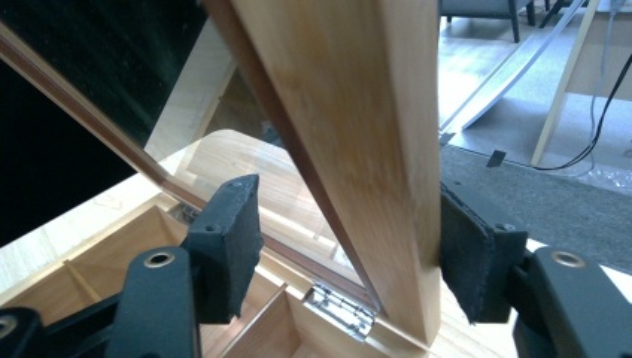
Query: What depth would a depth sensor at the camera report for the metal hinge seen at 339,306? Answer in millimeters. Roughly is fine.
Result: 171
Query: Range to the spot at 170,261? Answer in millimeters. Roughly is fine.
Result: 68
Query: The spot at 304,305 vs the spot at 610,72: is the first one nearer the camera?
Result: yes
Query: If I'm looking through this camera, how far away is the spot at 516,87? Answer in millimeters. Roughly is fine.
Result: 1897
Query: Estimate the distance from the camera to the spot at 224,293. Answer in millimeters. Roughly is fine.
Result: 77
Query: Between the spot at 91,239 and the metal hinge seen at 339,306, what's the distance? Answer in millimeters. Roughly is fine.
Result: 187
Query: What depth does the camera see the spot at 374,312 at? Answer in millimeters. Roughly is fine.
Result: 160
